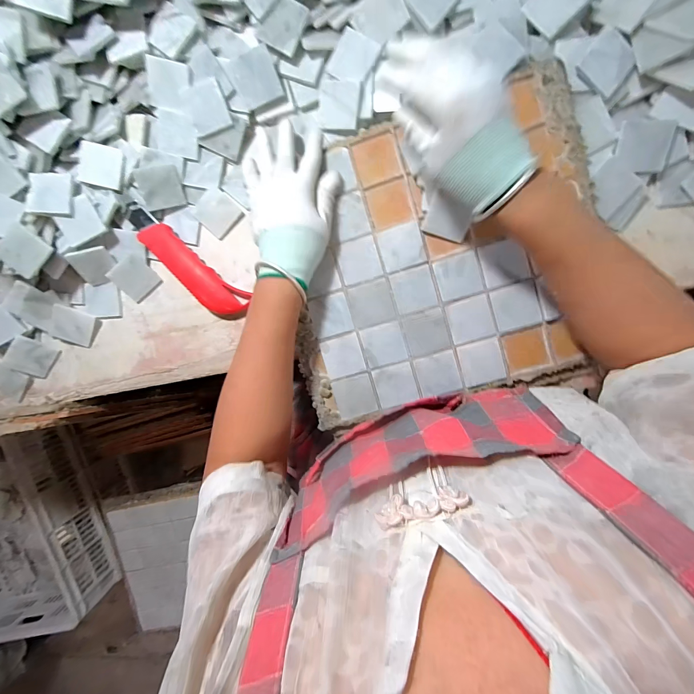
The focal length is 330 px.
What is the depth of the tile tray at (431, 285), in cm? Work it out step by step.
Opposite edges: (532, 60), (532, 378)
Real span ≈ 36.9 cm
Span in the image = 378 − 60 = 318 px
Distance from the camera = focal length × real span / span in the image = 330 × 36.9 / 318 = 38.3 cm
